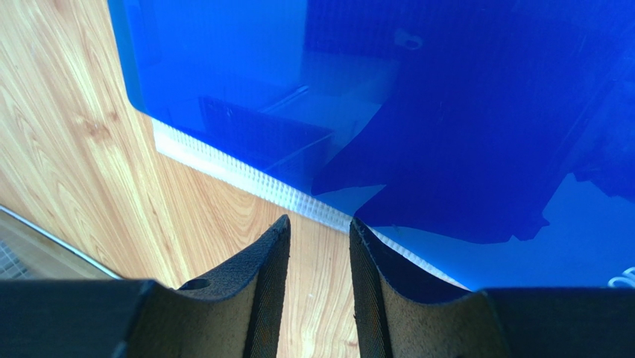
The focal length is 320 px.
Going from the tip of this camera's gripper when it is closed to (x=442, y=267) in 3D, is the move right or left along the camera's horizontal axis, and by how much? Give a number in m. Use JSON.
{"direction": "right", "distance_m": 0.052}

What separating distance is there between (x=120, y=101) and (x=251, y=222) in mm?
102

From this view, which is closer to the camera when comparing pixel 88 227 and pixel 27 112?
pixel 27 112

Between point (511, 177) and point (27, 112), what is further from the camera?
point (27, 112)

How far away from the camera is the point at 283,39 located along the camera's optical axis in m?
0.114

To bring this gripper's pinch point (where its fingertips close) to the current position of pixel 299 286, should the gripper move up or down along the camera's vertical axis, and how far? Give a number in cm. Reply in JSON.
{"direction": "down", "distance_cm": 4.7}

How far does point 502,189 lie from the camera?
106 millimetres

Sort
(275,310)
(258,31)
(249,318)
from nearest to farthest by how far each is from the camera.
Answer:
(249,318)
(275,310)
(258,31)

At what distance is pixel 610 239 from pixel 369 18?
10.2 centimetres

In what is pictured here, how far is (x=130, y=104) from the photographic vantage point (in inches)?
7.08

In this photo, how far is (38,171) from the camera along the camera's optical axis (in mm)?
297

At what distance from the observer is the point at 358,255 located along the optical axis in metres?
0.112

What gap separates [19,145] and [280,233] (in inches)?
12.19

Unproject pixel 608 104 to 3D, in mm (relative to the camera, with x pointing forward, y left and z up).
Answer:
(83, -74, 20)

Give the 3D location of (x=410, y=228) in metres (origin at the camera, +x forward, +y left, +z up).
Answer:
(0.134, -0.036, -0.019)

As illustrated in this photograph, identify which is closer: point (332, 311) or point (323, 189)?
point (323, 189)

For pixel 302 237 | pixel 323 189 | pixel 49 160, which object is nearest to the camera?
pixel 323 189

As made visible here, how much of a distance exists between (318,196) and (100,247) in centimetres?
30.5

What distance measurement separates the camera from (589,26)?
0.077 meters

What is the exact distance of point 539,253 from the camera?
0.369 ft

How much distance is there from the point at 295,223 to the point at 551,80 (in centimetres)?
12.5

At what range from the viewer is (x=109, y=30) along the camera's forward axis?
0.155 metres

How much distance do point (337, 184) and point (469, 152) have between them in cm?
5.5

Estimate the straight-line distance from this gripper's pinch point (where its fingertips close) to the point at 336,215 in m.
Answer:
0.008

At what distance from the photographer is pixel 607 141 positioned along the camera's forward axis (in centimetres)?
8.7

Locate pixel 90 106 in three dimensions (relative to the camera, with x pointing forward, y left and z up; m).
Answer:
(0.199, 0.145, 0.047)

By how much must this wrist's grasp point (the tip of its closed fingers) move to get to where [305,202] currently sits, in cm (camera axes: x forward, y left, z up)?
(0.8, 0.7, 0.9)
